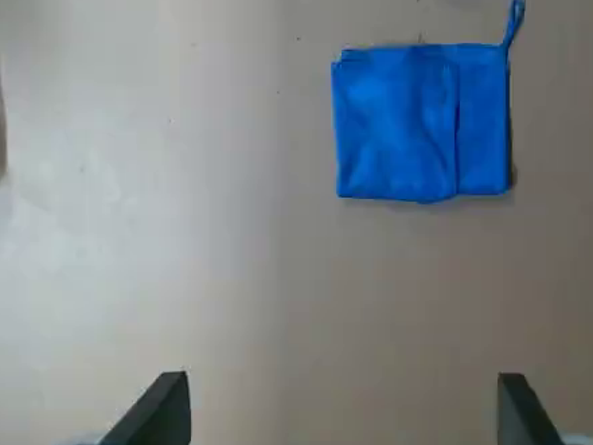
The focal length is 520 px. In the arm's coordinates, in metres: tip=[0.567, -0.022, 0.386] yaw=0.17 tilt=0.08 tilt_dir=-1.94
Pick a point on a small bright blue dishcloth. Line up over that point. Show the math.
Small bright blue dishcloth: at (420, 112)
Where the gripper would land: (383, 183)
Gap right in the image ≈ 0.036 m
Gap up in the image ≈ 0.070 m
Image right, in the arm's axes = (cos(yaw), sin(yaw)) = (cos(0.17), sin(0.17)) = (0.986, 0.169)
Image up, in the arm's axes = (-sin(yaw), cos(yaw)) = (-0.169, 0.986)
Move = gap right · image right + gap up · image up = 0.036 · (0.986, 0.169) + 0.070 · (-0.169, 0.986) = (0.024, 0.075) m
Goal = tip + move = (0.567, -0.022) + (0.024, 0.075) = (0.591, 0.053) m
Distance to move = √(0.024² + 0.075²) = 0.079 m
Lined up to begin with (within 0.02 m)? 0.079 ≥ 0.02, so no
